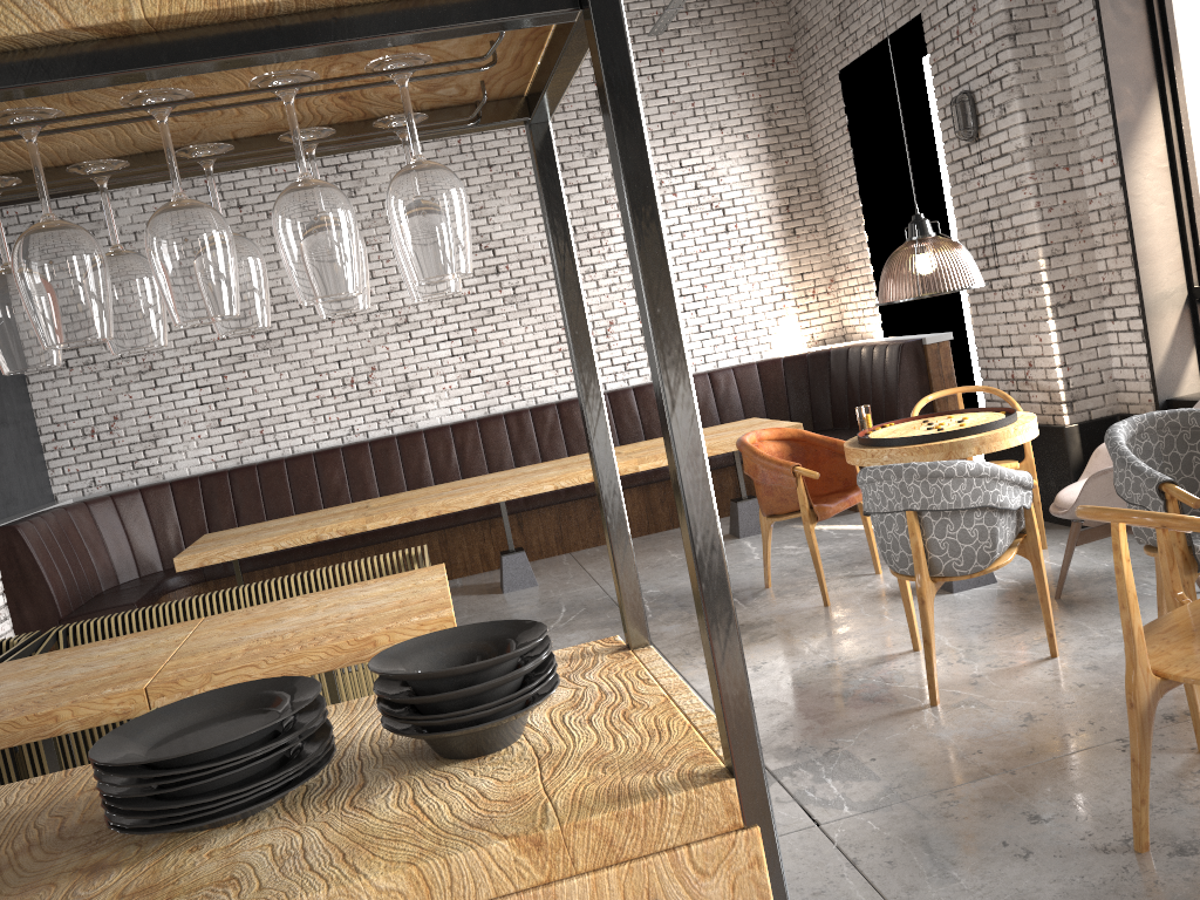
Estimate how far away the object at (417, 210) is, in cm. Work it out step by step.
Edges: (401, 113), (426, 302)
Real size ≈ 28.7 cm
Apparent size = √((426 - 401)² + (302 - 113)²) = 191 px
Focal length ≈ 1040 px
Distance from the camera = focal length · real size / apparent size = 1040 · 28.7 / 191 = 156.3 cm
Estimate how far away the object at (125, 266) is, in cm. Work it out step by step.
Edges: (99, 159), (144, 352)
Real size ≈ 28.6 cm
Apparent size = √((144 - 99)² + (352 - 159)²) = 198 px
Distance from the camera = focal length · real size / apparent size = 1040 · 28.6 / 198 = 150.2 cm
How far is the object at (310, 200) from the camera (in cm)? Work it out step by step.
Edges: (270, 71), (338, 317)
Real size ≈ 31.0 cm
Apparent size = √((338 - 270)² + (317 - 71)²) = 255 px
Distance from the camera = focal length · real size / apparent size = 1040 · 31.0 / 255 = 126.4 cm
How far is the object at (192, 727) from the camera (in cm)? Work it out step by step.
Edges: (91, 761), (321, 689)
Real size ≈ 33.2 cm
Apparent size = √((321 - 91)² + (761 - 689)²) = 241 px
Distance from the camera = focal length · real size / apparent size = 1040 · 33.2 / 241 = 143.3 cm
